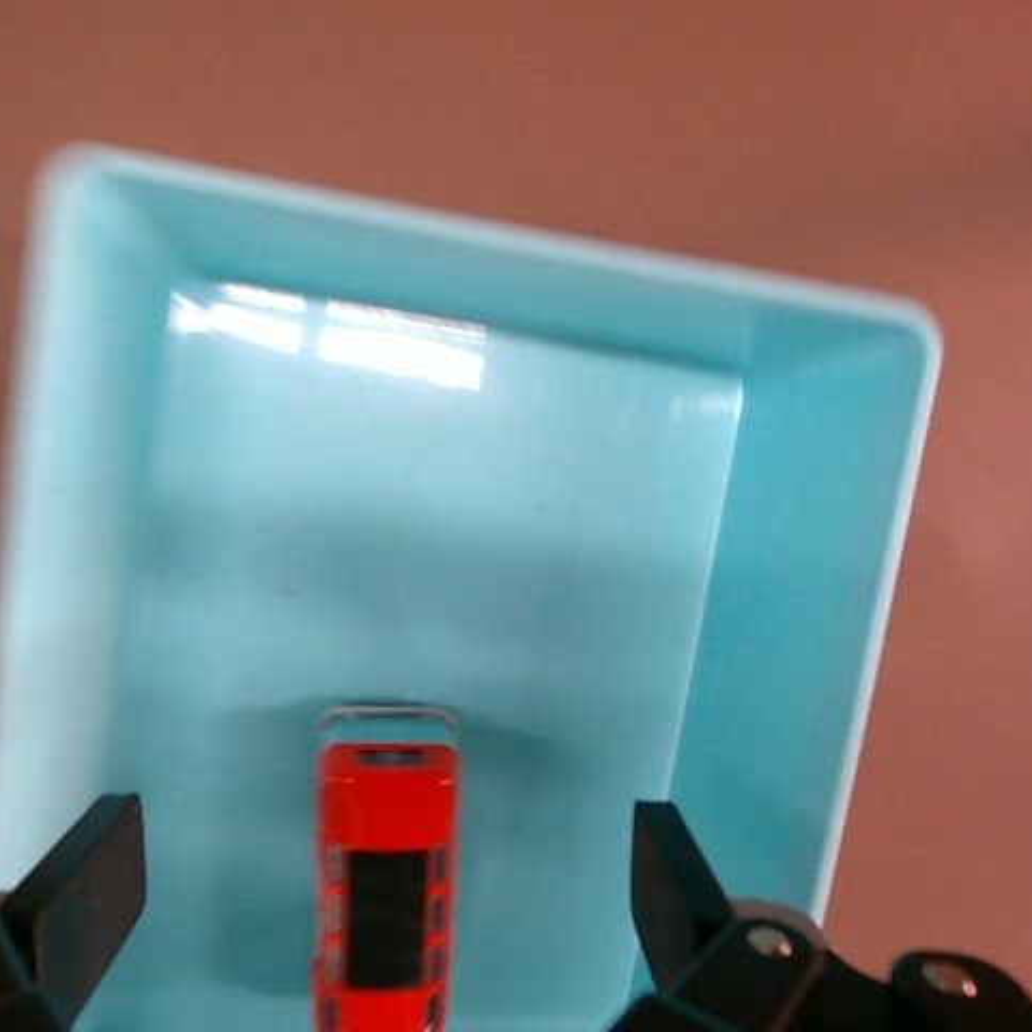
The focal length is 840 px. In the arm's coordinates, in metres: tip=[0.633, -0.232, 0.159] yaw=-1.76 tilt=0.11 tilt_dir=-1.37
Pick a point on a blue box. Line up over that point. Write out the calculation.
Blue box: at (570, 493)
Spot straight below the gripper: (378, 644)
Offset right in the picture ≈ 0.076 m
Offset up in the picture ≈ 0.057 m
Picture right, in the arm's axes = (cos(yaw), sin(yaw)) = (cos(-1.76), sin(-1.76)) = (-0.188, -0.982)
Picture up, in the arm's axes = (-sin(yaw), cos(yaw)) = (0.982, -0.188)
Move = offset right * picture right + offset up * picture up = 0.076 * (-0.188, -0.982) + 0.057 * (0.982, -0.188) = (0.042, -0.085) m
New position = tip + move = (0.633, -0.232) + (0.042, -0.085) = (0.675, -0.317) m
Distance to move = sqrt(0.042^2 + (-0.085)^2) = 0.095 m
Lined up to begin with (within 0.02 m)? 0.095 >= 0.02, so no
